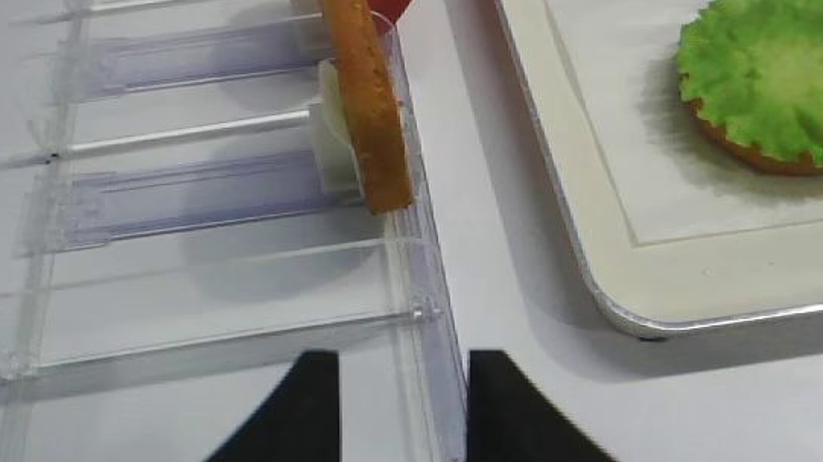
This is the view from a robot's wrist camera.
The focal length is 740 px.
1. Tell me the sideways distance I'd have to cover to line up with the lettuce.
20.2 cm to the right or so.
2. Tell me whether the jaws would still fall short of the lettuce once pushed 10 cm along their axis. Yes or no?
yes
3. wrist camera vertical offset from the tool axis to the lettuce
Approximately 0.7 cm up.
